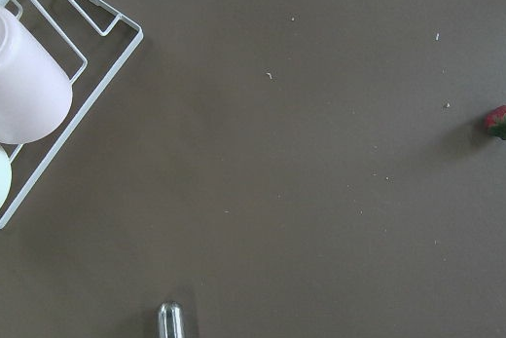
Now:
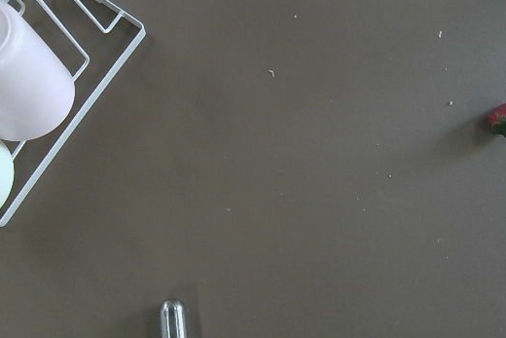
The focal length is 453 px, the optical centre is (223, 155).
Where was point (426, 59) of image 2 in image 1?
[424, 61]
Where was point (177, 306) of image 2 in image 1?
[175, 308]
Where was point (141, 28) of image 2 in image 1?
[139, 31]
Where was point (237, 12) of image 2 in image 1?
[235, 14]
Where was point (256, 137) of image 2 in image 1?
[254, 140]
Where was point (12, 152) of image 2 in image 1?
[9, 155]
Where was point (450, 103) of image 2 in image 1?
[447, 105]
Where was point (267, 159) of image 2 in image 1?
[264, 161]
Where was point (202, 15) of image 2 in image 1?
[200, 17]
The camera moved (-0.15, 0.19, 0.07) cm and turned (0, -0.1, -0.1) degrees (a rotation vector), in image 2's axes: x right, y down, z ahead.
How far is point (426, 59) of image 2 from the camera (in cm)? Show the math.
In image 1: (424, 61)
Lens distortion: small
Without the rotation = (424, 61) rotated by (0, 0.1, 0.1) degrees = (425, 61)
Shift in y = 61 − 59 = 2 px, too small to triangulate
Depth ≈ 44.7 cm
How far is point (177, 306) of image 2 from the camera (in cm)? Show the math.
In image 1: (175, 308)
Lens distortion: small
Without the rotation = (175, 308) rotated by (0, 0.1, 0.1) degrees = (176, 308)
Shift in y = 308 − 306 = 2 px, too small to triangulate
Depth ≈ 38.9 cm
